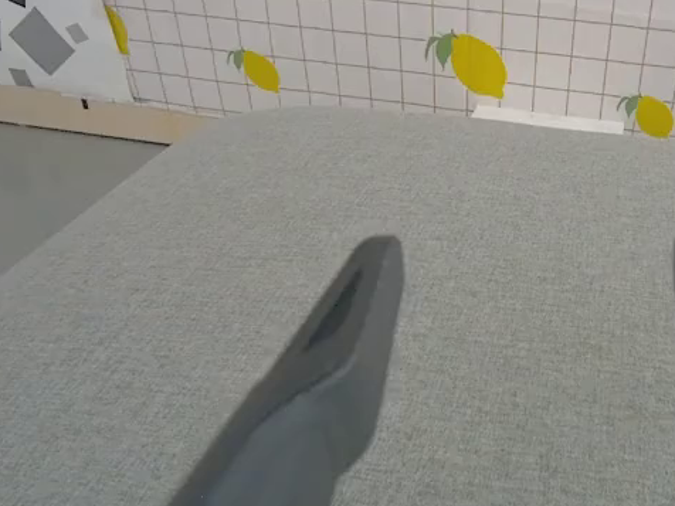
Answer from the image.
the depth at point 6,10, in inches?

49.0 inches

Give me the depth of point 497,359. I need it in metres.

0.285 metres

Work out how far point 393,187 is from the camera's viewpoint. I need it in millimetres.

412 millimetres

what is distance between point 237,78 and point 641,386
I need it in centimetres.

99.8 centimetres

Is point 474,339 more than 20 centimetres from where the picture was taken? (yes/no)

Yes

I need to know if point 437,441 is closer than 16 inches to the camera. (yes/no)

Yes

